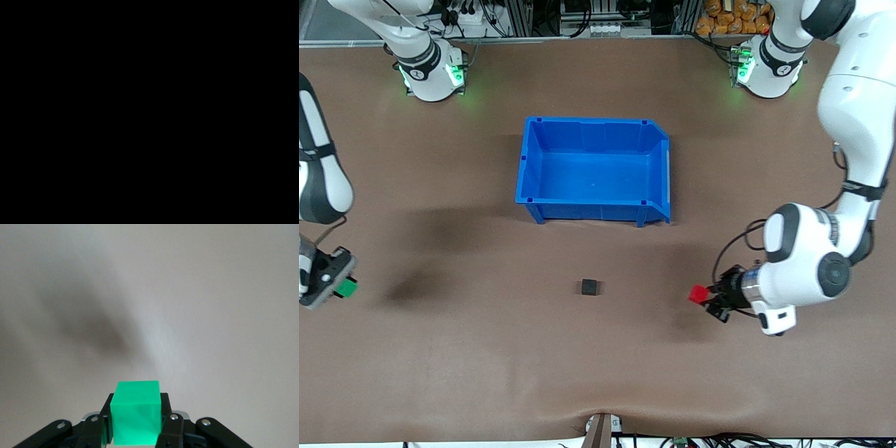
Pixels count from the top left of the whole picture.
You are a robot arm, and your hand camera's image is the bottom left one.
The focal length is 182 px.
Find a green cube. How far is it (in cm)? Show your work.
Position in the image: (137, 418)
Edge pixels: (111, 414), (161, 412)
Size in pixels = sqrt((161 - 111)**2 + (414 - 412)**2) = 50 px
Real size ~ 3.3 cm
Depth = focal length * real size / size in pixels = 182 * 3.3 / 50 = 12.0 cm
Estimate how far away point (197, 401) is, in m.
0.286
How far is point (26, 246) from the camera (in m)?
0.241
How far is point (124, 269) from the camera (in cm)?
25.7
